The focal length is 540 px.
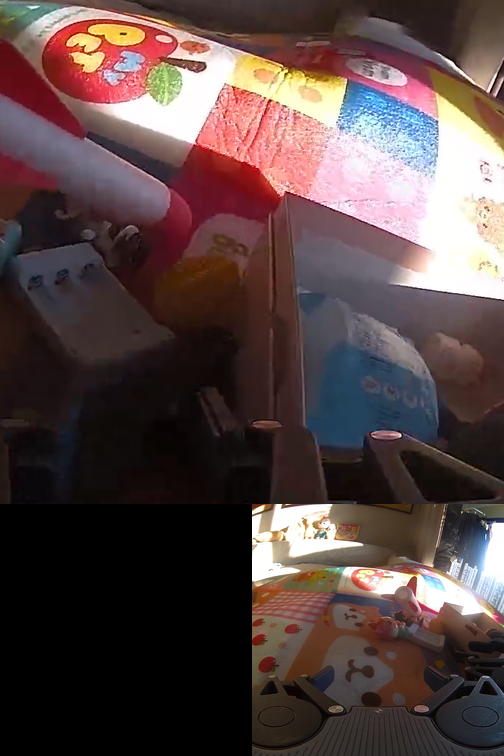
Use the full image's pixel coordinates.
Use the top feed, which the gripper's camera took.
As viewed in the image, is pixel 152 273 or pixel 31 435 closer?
pixel 31 435

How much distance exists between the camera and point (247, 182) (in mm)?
429

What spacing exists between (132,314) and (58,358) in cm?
4.2

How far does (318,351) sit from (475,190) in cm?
31.7

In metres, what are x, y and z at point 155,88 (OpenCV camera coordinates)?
(-0.078, -0.139, 0.445)

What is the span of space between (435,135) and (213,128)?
22.0cm

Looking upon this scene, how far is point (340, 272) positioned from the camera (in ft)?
1.046

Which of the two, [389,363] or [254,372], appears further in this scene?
[389,363]

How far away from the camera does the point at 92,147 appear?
249mm

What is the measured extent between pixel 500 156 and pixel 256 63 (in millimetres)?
268

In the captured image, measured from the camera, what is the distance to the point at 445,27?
130.9 cm

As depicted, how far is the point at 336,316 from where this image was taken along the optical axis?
248 mm

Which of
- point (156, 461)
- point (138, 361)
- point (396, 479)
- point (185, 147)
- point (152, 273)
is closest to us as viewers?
point (396, 479)

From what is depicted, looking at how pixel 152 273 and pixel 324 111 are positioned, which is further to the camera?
pixel 324 111

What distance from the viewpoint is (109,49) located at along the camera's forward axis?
1.508 feet

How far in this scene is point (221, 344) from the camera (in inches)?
10.04

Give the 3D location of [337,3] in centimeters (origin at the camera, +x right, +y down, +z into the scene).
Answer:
(24.7, -64.0, 132.3)

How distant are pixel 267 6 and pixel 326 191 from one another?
107.7 cm

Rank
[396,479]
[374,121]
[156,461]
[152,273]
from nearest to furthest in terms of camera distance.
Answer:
[396,479] → [156,461] → [152,273] → [374,121]

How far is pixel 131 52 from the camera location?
1.516ft

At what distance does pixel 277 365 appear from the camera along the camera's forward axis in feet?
0.632

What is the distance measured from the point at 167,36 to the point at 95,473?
0.419m

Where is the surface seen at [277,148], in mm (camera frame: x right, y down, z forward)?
(22, -83, 442)
